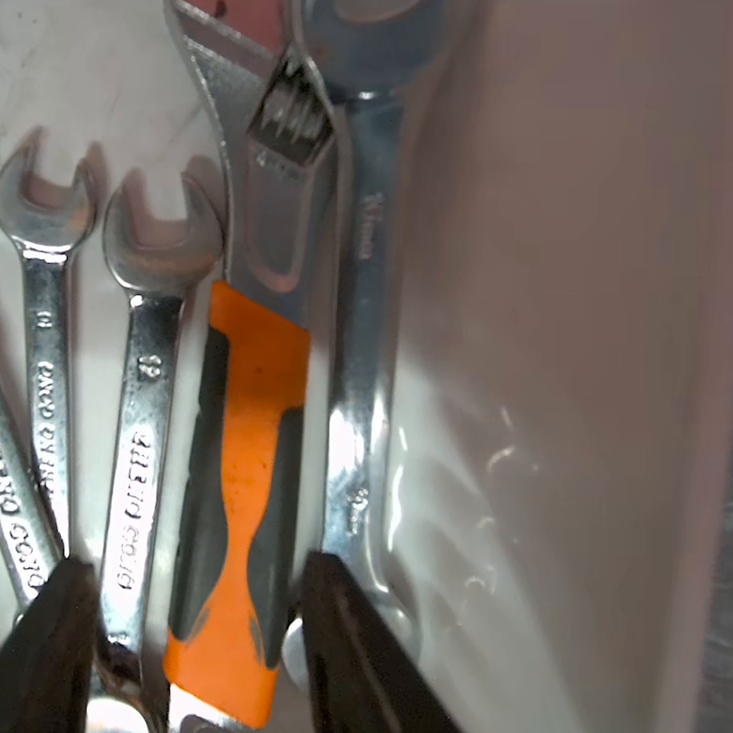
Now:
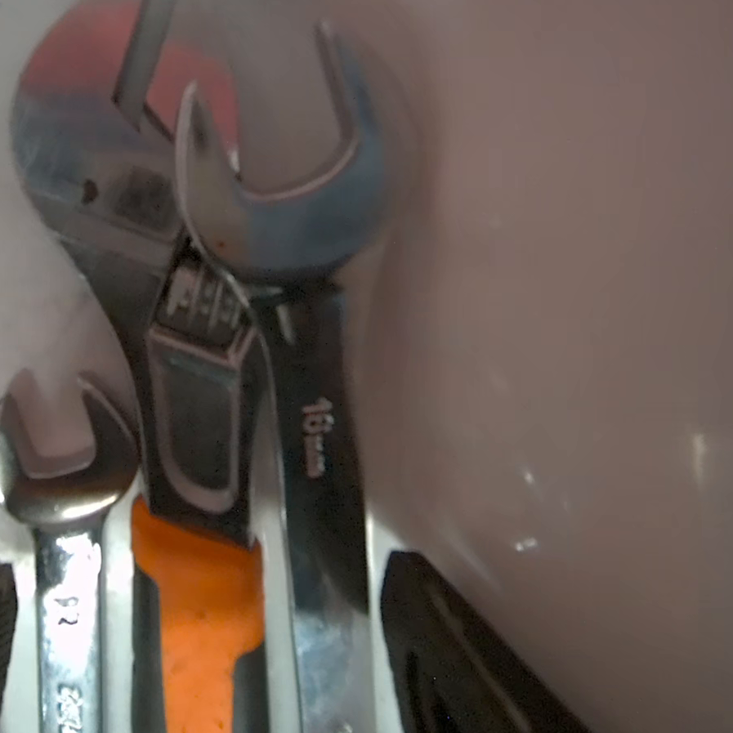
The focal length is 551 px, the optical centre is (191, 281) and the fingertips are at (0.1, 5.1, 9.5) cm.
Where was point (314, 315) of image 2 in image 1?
[382, 124]
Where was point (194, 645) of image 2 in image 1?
[251, 395]
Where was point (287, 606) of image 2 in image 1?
[326, 380]
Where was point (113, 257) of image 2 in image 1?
[230, 66]
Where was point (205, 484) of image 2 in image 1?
[274, 268]
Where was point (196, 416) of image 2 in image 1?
[274, 210]
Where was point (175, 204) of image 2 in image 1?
[285, 25]
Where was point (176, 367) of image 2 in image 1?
[263, 168]
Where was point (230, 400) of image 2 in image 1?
[301, 201]
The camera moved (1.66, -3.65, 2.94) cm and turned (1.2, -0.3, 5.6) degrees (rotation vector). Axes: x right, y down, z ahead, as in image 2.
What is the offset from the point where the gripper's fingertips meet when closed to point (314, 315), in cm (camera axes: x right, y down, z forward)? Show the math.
Match in image 1: (382, 124)
Lens distortion: small, but non-square pixels can throw off triangulation
Depth by eye ≈ 9.0 cm
Right of the camera = (x - centre x) · depth / focal length = (314 - 191) · 9.0 / 551 = 2.0 cm
Down from the camera = (y - centre y) · depth / focal length = (315 - 281) · 9.0 / 551 = 0.6 cm
Offset = (right, down, depth) - fingertips = (2.0, 0.6, 9.0) - (0.1, 5.1, 9.5) = (1.9, -4.5, -0.5) cm
If I closed now, would that point be between the fingertips? no
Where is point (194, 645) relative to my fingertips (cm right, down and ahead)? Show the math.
Match in image 1: (251, 395)
Lens distortion: small
Without the rotation = (251, 395) rotated by (-1.2, 0.3, -5.6) degrees = (266, 401)
Disparity in y = 401 - 645 = -244 px
Pixels from centre = 401 - 281 = 120 px
Depth = (focal length · move down - pixels from centre · move ahead) / disparity = (551 · (-3.65) - 120 · 2.94) / (-244) = (-2011.15 - 352.8) / (-244) = -2363.95 / (-244) = 9.7 cm
Right of the camera ≈ 0.0 cm
Down from the camera ≈ 6.0 cm
Offset = (right, down, depth) - fingertips = (0.0, 6.0, 9.7) - (0.1, 5.1, 9.5) = (-0.1, 0.9, 0.2) cm
If I closed now, would that point be between the fingertips? yes
